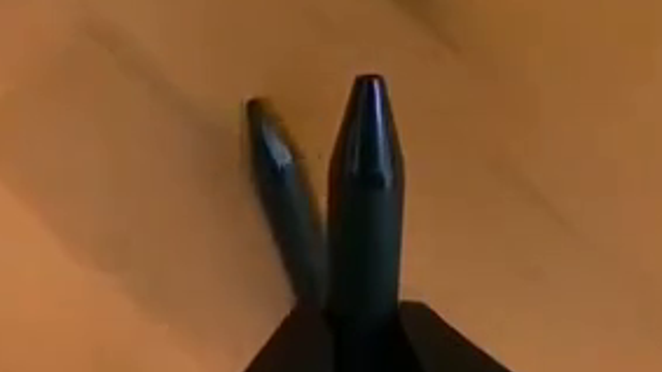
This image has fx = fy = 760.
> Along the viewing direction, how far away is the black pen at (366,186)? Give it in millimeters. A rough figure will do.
94 mm
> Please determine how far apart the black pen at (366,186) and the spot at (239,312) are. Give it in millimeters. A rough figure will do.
69 mm
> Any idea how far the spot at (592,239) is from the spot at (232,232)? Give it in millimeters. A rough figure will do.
67 mm
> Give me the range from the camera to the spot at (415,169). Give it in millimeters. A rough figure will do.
138 mm
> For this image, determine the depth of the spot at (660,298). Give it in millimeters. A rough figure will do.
145 mm
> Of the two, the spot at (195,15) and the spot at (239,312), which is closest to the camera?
the spot at (195,15)
